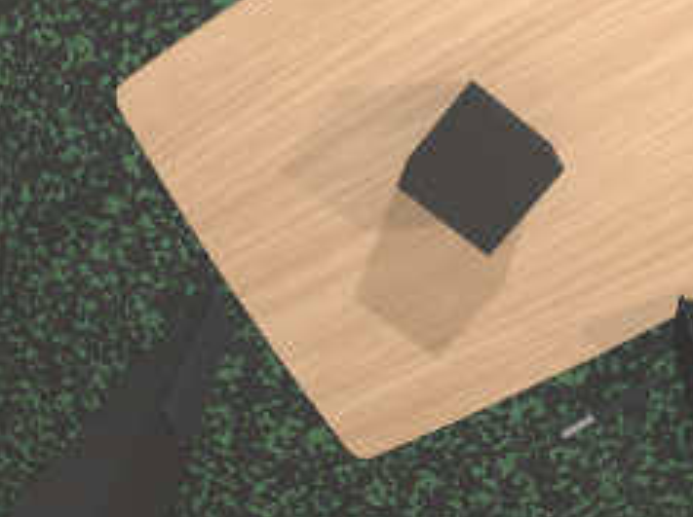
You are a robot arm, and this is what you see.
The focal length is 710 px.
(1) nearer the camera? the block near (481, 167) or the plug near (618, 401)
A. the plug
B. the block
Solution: B
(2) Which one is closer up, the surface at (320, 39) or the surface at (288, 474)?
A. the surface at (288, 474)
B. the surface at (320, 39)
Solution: B
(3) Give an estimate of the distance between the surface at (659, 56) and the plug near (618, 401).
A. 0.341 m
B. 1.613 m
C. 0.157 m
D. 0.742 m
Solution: C
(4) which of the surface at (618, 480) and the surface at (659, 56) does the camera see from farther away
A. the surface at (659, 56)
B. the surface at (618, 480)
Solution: B
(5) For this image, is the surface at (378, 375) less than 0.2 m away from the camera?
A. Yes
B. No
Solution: B
